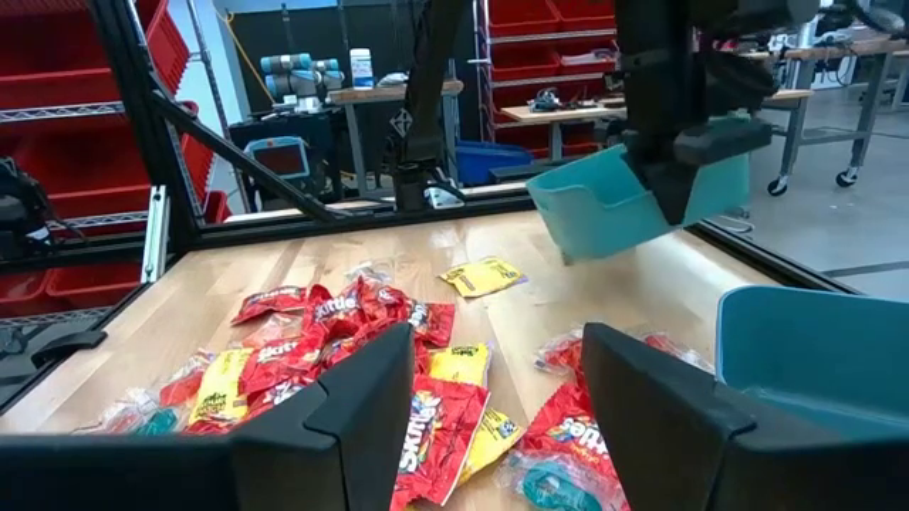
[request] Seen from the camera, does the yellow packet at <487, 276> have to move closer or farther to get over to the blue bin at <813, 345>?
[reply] Closer
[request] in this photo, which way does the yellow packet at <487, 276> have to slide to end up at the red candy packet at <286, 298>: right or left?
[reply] Left
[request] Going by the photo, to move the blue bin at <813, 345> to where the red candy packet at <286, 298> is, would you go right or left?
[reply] Left
